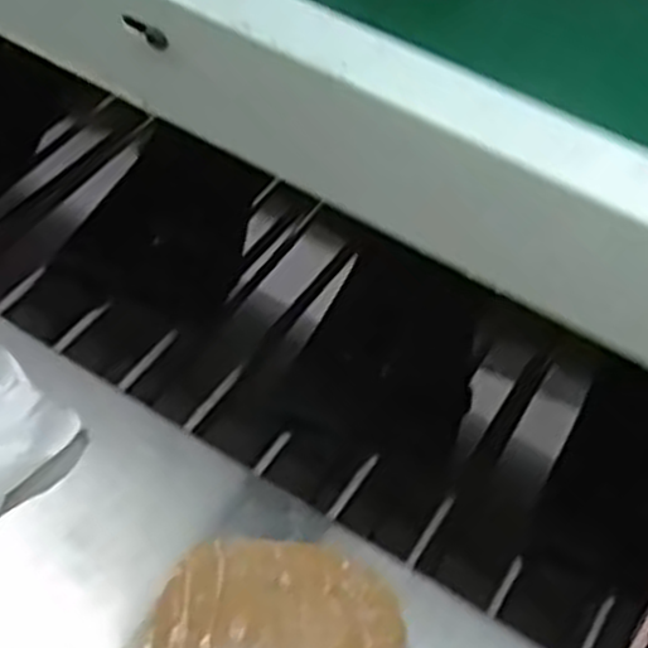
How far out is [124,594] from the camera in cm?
65.1

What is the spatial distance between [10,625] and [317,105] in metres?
0.384

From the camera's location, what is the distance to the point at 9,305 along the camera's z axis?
817 millimetres

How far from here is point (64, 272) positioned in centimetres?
81.1

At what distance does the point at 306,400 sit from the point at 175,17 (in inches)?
14.29

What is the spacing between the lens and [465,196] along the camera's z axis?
0.449 meters

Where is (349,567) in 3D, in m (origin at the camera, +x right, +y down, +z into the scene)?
(0.017, 0.159, 0.660)

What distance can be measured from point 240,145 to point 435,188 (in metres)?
0.109

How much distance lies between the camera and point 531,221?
44.2 centimetres

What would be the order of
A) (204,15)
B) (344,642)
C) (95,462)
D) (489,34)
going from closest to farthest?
(204,15)
(489,34)
(344,642)
(95,462)

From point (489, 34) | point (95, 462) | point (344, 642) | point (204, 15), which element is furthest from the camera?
point (95, 462)

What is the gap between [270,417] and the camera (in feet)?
2.577

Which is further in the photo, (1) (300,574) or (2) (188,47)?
(1) (300,574)

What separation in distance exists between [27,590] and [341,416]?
0.260m

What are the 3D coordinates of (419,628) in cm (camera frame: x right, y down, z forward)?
(6.1, 19.2, 64.0)

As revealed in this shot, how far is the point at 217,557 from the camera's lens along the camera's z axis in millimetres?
650

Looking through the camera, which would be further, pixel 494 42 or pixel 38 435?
pixel 38 435

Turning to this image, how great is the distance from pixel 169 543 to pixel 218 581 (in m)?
0.051

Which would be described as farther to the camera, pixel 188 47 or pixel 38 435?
pixel 38 435

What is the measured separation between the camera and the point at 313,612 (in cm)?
63.4

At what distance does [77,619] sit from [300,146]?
348mm

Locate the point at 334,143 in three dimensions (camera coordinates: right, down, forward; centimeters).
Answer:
(0.5, -8.6, 46.8)

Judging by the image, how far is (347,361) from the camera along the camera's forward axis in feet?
2.553
